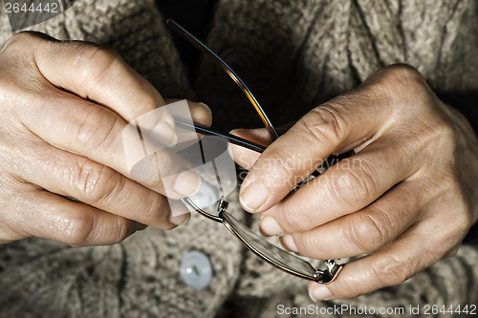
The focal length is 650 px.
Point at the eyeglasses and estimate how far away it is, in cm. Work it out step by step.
Position in the image: (222, 207)
Edges: (172, 20), (293, 274)
Size in the image = √((293 - 172)² + (274 - 20)²) = 281 px
True size ≈ 13.5 cm
Distance = focal length × true size / size in the image = 650 × 13.5 / 281 = 31.2 cm
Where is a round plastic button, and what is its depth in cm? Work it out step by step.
Position in the image: (196, 270)
Edges: (191, 251), (200, 289)
Size in the image = √((200 - 191)² + (289 - 251)²) = 39 px
True size ≈ 2.2 cm
Distance = focal length × true size / size in the image = 650 × 2.2 / 39 = 36.7 cm
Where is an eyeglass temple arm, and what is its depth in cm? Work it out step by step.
Position in the image: (228, 71)
Edges: (170, 19), (278, 137)
Size in the image = √((278 - 170)² + (137 - 19)²) = 160 px
True size ≈ 7.1 cm
Distance = focal length × true size / size in the image = 650 × 7.1 / 160 = 28.8 cm
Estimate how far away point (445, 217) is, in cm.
31.4
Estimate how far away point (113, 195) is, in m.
0.279
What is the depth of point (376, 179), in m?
0.283
